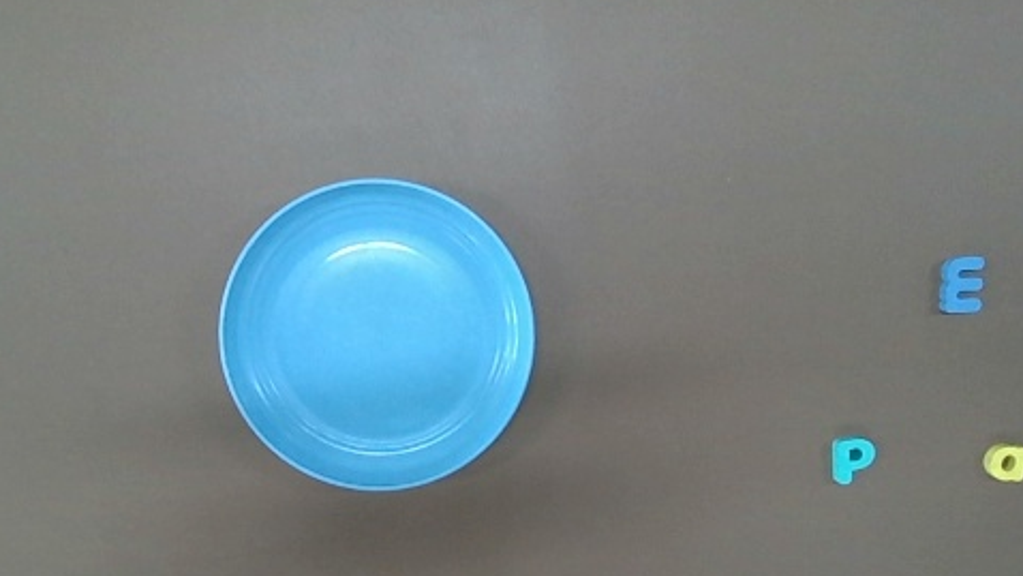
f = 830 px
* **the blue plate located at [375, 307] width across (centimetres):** 19.5
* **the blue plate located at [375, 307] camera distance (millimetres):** 535
